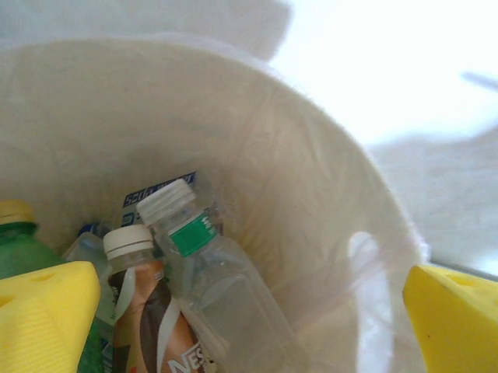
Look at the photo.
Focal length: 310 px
The left-right offset of the yellow-capped green bottle seen at column 16, row 245 with respect to the end effector is 142 mm to the left.
Looking down the gripper's axis, the fingertips are behind the yellow-capped green bottle seen at column 16, row 245 by 70 mm.
